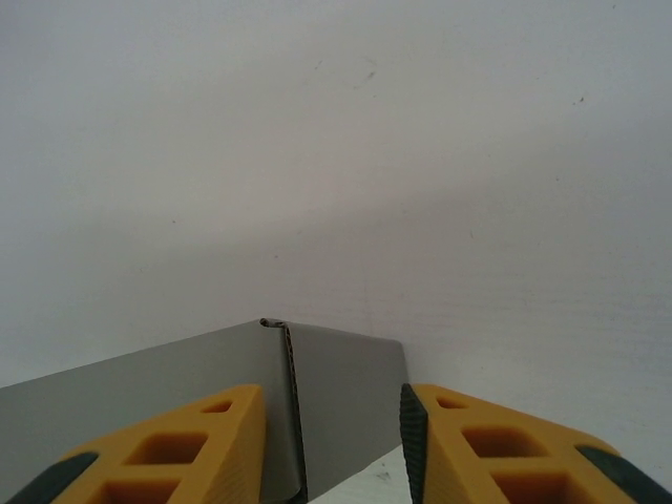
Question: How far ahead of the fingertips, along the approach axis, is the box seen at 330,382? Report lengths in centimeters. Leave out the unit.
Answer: 2.3

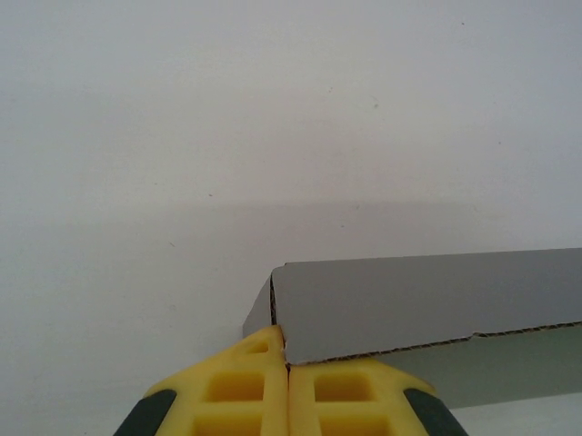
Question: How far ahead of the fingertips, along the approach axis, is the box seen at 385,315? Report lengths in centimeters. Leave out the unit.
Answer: 0.6

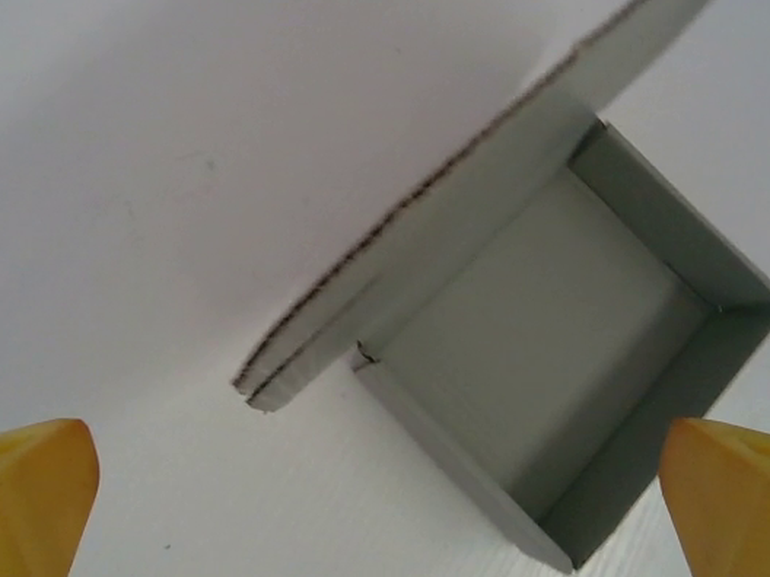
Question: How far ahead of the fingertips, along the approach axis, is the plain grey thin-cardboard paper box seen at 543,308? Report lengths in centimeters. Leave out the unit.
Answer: 15.4

